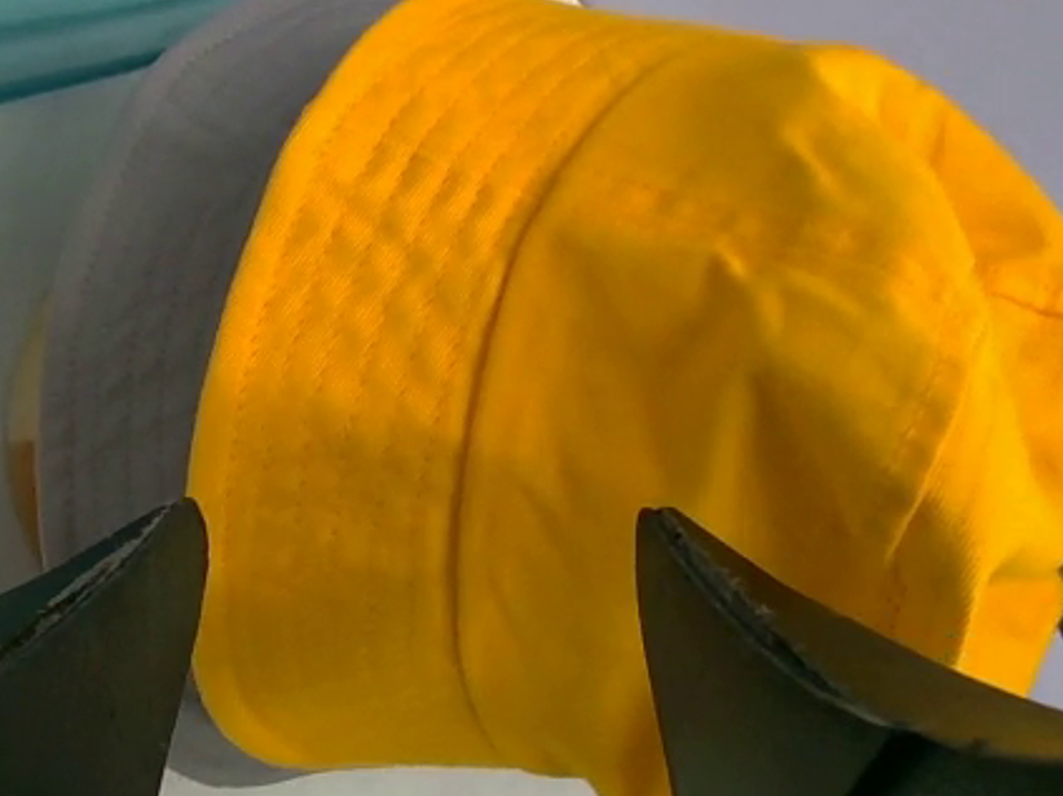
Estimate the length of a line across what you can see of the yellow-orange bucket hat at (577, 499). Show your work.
Actual span: about 15.6 cm
Edge pixels: (530, 768), (661, 24)
Span in pixels = sqrt((661 - 530)^2 + (768 - 24)^2) = 755 px
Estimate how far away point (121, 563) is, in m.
0.11
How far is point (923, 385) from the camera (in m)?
0.17
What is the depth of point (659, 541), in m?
0.13
